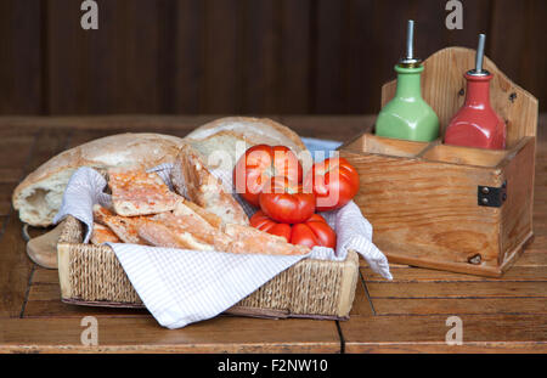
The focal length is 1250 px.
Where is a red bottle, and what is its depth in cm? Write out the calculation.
Position in the image: (477, 113)
Endpoints: (475, 146), (480, 34)
Size in pixels = sqrt((480 - 475)**2 + (146 - 34)**2) = 112 px
True size ~ 11.5 cm
Depth = focal length * true size / size in pixels = 1250 * 11.5 / 112 = 128.3 cm
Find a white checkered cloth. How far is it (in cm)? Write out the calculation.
Position in the image: (207, 271)
Endpoints: (54, 220), (389, 274)
Size in pixels = sqrt((389 - 54)**2 + (274 - 220)**2) = 339 px
True size ~ 30.6 cm
Depth = focal length * true size / size in pixels = 1250 * 30.6 / 339 = 112.8 cm
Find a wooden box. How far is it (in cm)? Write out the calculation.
Position in the image: (451, 179)
Endpoints: (434, 266), (473, 50)
Size in pixels = sqrt((473 - 434)**2 + (266 - 50)**2) = 219 px
True size ~ 22.3 cm
Depth = focal length * true size / size in pixels = 1250 * 22.3 / 219 = 127.3 cm
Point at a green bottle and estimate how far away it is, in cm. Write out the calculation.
Position in the image: (409, 102)
Endpoints: (407, 139), (410, 20)
Size in pixels = sqrt((410 - 407)**2 + (139 - 20)**2) = 119 px
True size ~ 12.5 cm
Depth = focal length * true size / size in pixels = 1250 * 12.5 / 119 = 131.3 cm
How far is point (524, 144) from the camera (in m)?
1.297
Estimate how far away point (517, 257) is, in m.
1.292
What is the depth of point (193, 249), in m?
1.150
